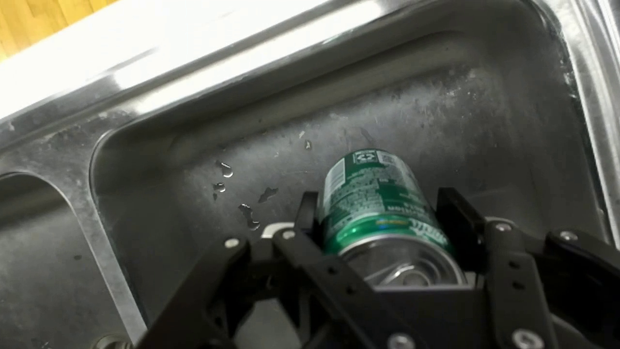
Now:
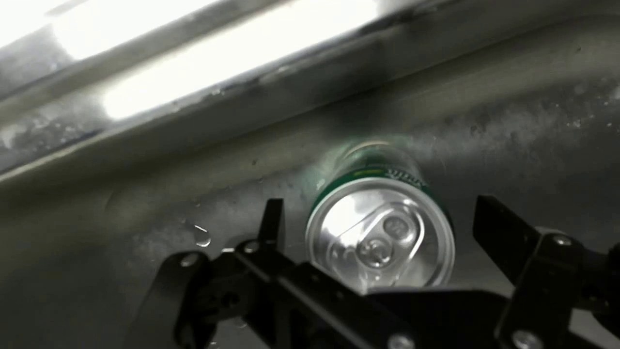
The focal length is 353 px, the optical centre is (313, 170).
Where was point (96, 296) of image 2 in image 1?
[165, 204]
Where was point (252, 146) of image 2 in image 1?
[258, 110]
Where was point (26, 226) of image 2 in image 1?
[133, 154]
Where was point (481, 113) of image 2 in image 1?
[397, 87]
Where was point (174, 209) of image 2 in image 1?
[209, 152]
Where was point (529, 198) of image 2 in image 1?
[426, 139]
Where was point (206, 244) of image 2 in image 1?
[229, 175]
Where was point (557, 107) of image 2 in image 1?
[440, 83]
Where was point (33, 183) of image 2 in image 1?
[145, 126]
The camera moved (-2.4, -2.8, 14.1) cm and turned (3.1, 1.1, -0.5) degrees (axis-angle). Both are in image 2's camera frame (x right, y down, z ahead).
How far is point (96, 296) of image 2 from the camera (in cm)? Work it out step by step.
In image 1: (165, 204)
Lens distortion: small
Without the rotation = (165, 204) rotated by (-3.1, -1.1, 0.5) degrees = (156, 222)
Shift in y = 222 - 296 = -74 px
Pixels from centre = 222 - 170 = 52 px
Depth = (focal length * move down - pixels from centre * move ahead) / shift = (353 * (-2.8) - 52 * 14.1) / (-74) = (-988.4 - 733.2) / (-74) = -1721.6 / (-74) = 23.3 cm
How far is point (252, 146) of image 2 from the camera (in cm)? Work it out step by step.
In image 1: (258, 110)
Lens distortion: small
Without the rotation = (258, 110) rotated by (-3.1, -1.1, 0.5) degrees = (252, 129)
Shift in y = 129 - 146 = -17 px
Pixels from centre = 129 - 170 = -41 px
Depth = (focal length * move down - pixels from centre * move ahead) / shift = (353 * (-2.8) - (-41) * 14.1) / (-17) = (-988.4 - (-578.1)) / (-17) = -410.3 / (-17) = 24.1 cm
